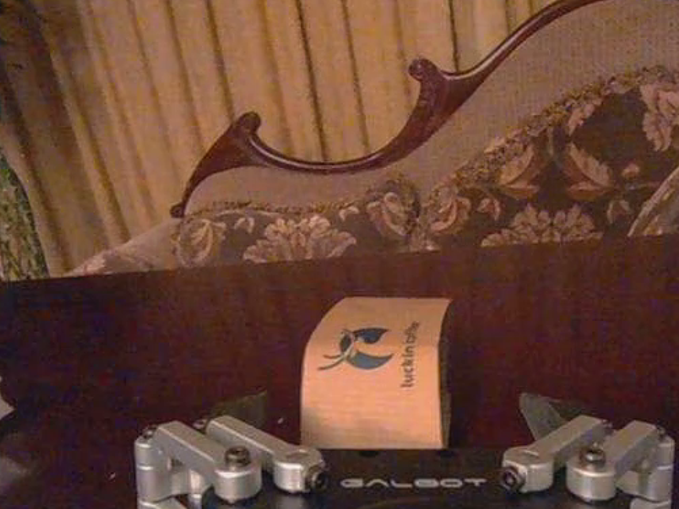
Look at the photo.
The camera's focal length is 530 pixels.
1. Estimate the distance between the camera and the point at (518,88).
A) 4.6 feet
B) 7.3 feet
A)
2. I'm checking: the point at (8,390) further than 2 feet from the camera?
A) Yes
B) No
B)
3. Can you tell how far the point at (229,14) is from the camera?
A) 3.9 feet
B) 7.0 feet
B)
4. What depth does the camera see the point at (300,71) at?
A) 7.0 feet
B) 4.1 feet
A)
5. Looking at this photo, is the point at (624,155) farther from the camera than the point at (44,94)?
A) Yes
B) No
B)
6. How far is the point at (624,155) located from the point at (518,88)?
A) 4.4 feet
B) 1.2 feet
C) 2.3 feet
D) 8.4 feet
B)
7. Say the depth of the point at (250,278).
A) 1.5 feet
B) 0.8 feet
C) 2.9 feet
A)
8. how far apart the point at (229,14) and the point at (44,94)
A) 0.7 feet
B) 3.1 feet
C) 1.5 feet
B)
